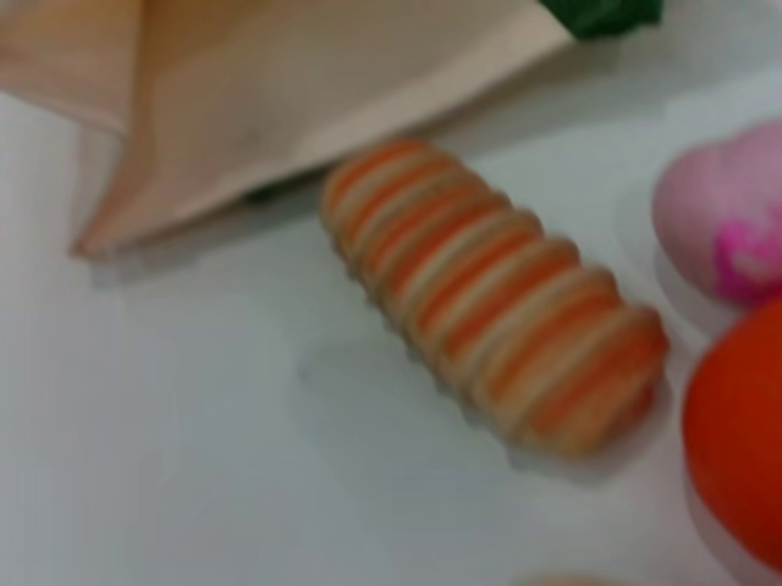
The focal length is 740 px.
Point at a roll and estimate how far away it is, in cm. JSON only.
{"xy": [489, 330], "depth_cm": 23.0}
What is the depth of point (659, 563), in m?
0.218
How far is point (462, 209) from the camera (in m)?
0.258
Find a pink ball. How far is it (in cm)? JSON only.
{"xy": [721, 231], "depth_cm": 22.9}
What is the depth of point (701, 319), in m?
0.260
